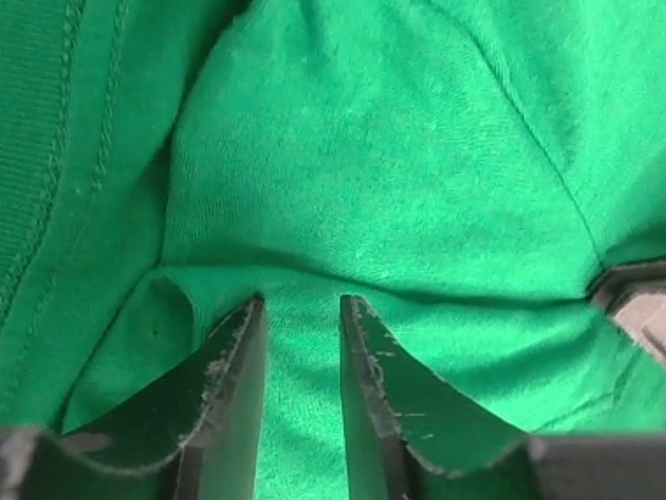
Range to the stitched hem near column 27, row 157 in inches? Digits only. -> 4.0
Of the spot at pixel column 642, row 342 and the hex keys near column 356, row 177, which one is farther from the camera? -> not in view
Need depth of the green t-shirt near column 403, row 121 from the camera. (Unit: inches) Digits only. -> 5.9
